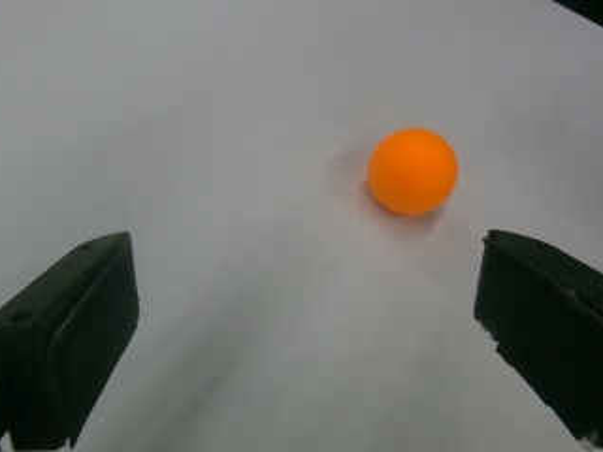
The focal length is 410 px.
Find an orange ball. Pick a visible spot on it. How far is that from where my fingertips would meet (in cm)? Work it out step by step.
Where the fingertips would meet: pixel (300, 253), depth ~ 11.4 cm
Orange ball: pixel (413, 159), depth ~ 17.6 cm
Forward = object depth - fingertip depth = 17.6 - 11.4 = 6.2 cm
Right of the fingertips ~ 5.4 cm
Down from the fingertips ~ -3.6 cm
Distance = sqrt(forward**2 + right**2 + down**2) = sqrt(6.2**2 + 5.4**2 + (-3.6)**2) = 9.0 cm
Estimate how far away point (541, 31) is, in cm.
32.8
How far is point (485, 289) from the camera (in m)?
0.082
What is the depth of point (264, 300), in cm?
16.6
